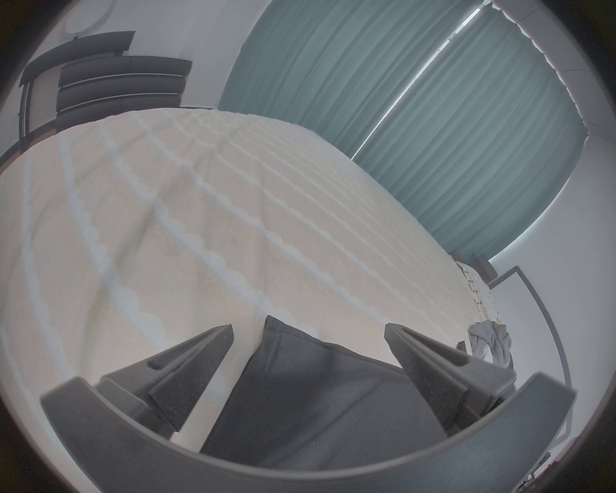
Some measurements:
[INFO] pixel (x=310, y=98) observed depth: 45.7 inches
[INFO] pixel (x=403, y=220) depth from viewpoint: 27.1 inches
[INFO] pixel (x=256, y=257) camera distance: 6.8 inches
